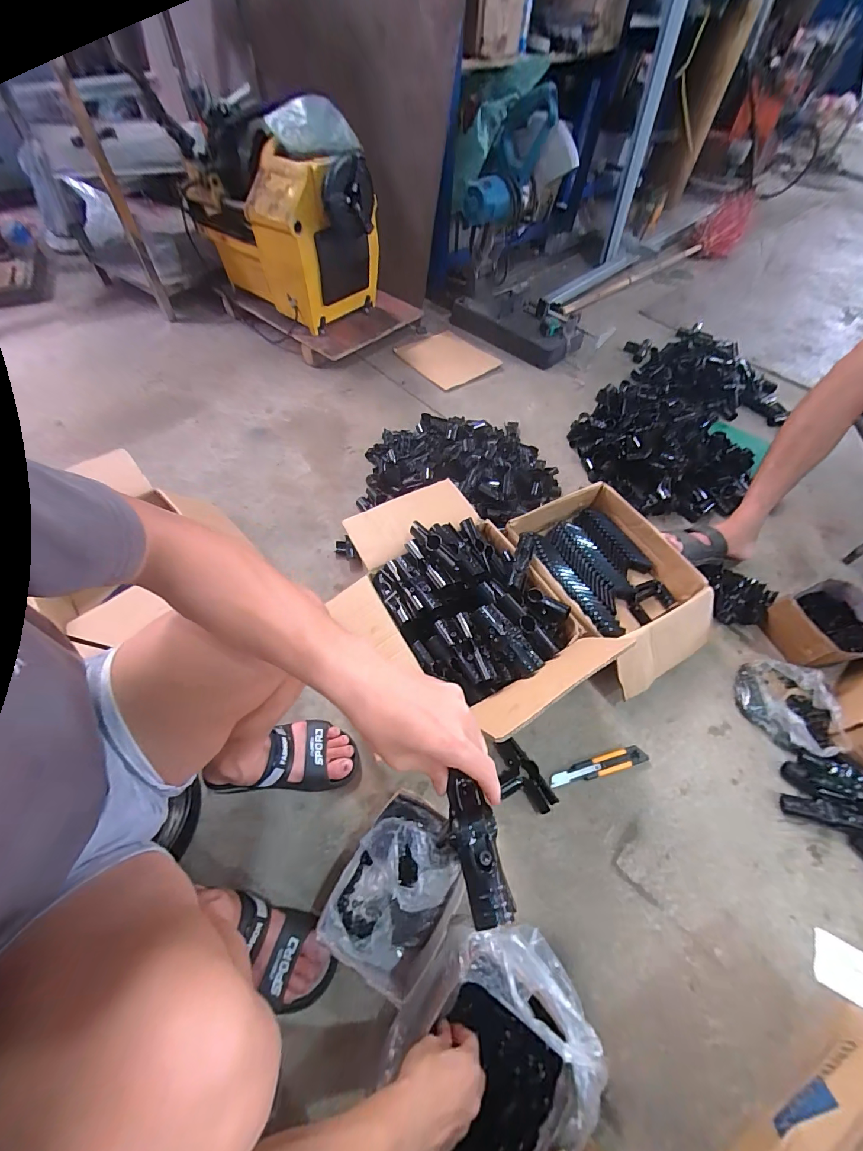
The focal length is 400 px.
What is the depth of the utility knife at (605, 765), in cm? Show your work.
Edge pixels: (549, 780), (645, 753)
True span across the line of sight ≈ 18.0 cm
Span in pixels = √((645 - 549)² + (780 - 753)²) = 100 px
Distance from the camera = focal length · true span / span in pixels = 400 · 18.0 / 100 = 72.0 cm
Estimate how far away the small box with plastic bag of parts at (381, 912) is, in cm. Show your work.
Edge pixels: (445, 817), (354, 971)
True span across the line of sight ≈ 26.1 cm
Span in pixels = √((445 - 354)² + (971 - 817)²) = 179 px
Distance from the camera = focal length · true span / span in pixels = 400 · 26.1 / 179 = 58.3 cm
